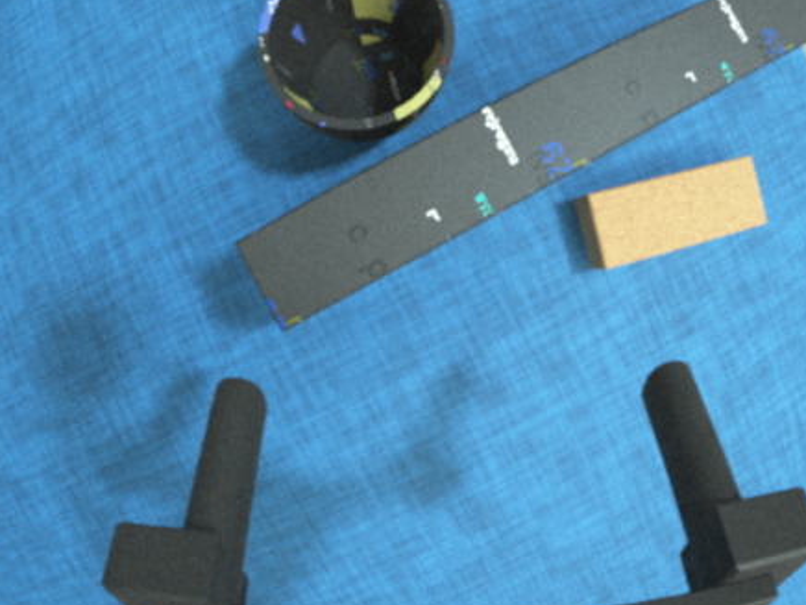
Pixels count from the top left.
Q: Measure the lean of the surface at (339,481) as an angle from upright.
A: 90 degrees
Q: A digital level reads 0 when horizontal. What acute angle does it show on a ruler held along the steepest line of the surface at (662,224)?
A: 0 degrees
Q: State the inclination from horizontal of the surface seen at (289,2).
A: 87 degrees
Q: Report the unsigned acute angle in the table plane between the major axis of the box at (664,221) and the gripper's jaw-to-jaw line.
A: 12 degrees
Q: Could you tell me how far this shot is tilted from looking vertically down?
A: 4 degrees
